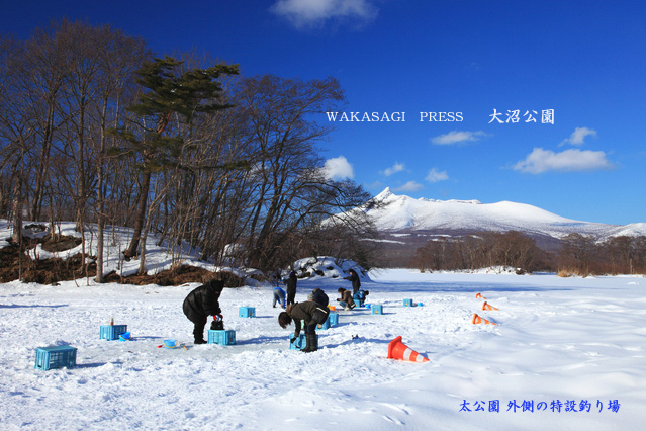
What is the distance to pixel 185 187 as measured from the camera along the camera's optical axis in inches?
1109

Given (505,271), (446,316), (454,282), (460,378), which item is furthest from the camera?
(505,271)

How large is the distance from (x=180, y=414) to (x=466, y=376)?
4022 mm

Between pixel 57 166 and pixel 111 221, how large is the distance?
12.9ft

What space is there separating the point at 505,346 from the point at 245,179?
886 inches

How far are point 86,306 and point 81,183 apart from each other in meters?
9.79

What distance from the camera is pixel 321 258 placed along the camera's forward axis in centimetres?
3694

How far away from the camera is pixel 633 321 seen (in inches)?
526

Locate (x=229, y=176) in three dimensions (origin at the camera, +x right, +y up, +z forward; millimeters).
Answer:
(-5427, 2271, 27672)

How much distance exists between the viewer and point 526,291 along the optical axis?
2730 cm

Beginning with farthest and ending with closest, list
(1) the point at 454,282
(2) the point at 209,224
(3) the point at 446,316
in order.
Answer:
1. (1) the point at 454,282
2. (2) the point at 209,224
3. (3) the point at 446,316

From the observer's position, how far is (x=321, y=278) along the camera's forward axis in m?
34.4

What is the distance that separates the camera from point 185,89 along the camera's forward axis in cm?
2333

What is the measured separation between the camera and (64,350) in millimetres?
7188

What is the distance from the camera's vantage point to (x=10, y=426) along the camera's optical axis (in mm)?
4809

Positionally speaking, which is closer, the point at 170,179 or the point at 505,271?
the point at 170,179

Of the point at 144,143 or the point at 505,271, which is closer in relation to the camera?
the point at 144,143

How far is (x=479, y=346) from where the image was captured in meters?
9.66

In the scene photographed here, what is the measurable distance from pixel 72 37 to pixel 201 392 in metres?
23.3

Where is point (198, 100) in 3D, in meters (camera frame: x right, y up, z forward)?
(-6.42, 5.92, 24.48)

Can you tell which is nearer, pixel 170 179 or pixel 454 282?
pixel 170 179

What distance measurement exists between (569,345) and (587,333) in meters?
2.15

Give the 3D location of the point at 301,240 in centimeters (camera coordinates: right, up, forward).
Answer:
(-135, -157, 3008)
